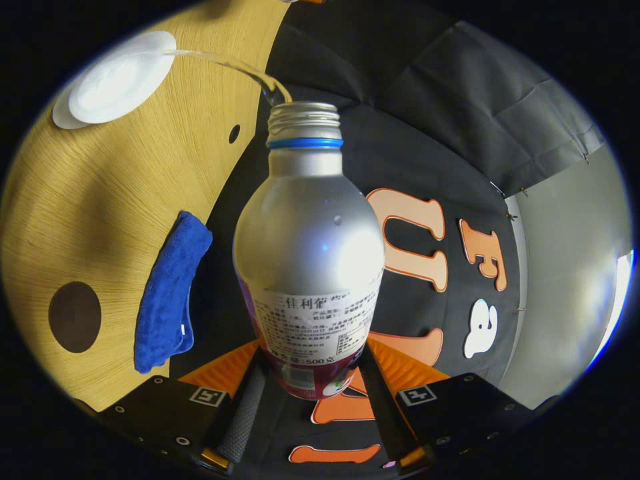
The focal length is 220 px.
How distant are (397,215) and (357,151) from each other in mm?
252

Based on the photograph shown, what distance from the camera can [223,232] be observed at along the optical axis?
47.3 centimetres

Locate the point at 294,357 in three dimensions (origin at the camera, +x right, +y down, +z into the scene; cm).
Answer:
(-1.2, 6.5, 9.0)

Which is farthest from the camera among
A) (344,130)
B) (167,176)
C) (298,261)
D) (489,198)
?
(489,198)

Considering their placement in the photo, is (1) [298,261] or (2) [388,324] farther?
(2) [388,324]

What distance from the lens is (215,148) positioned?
0.373 metres

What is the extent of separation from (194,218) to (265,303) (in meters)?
0.371

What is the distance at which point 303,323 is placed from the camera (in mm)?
78

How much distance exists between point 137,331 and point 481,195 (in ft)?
4.088

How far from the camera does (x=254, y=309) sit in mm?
86

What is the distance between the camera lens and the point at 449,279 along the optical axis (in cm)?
56.0

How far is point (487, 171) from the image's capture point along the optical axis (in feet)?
2.616

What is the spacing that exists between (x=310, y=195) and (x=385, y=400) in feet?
0.339

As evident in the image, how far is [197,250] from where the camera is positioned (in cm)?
39.9

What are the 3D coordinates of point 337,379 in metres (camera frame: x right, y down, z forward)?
(0.012, 0.097, 0.107)

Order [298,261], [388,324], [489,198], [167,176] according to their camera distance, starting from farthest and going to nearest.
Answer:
[489,198]
[388,324]
[167,176]
[298,261]

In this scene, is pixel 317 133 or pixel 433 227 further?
pixel 433 227

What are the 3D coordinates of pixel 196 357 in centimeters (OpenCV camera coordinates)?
(-28.0, 30.2, 36.3)

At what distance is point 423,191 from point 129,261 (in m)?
0.775

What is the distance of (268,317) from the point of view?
0.268 feet

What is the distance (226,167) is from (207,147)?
158mm

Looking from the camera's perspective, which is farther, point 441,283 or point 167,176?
point 441,283

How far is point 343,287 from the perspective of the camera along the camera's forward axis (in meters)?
0.072
